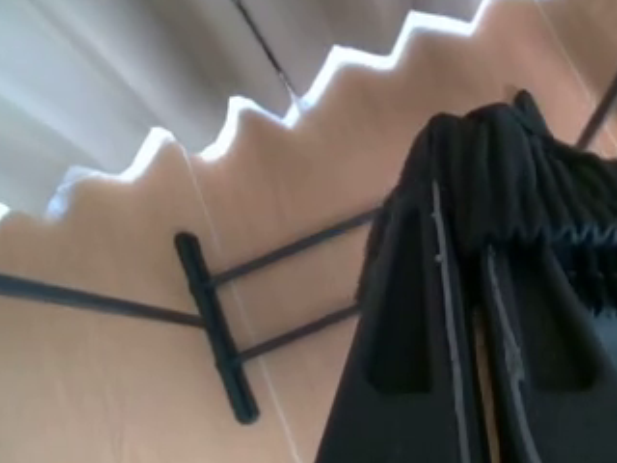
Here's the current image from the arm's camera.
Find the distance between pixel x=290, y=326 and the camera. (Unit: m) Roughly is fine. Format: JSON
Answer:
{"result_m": 1.3}
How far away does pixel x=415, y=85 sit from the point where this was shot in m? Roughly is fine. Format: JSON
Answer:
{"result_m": 1.4}
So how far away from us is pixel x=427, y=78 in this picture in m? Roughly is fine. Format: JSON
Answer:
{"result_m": 1.4}
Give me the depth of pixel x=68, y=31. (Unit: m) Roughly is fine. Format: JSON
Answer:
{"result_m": 1.0}
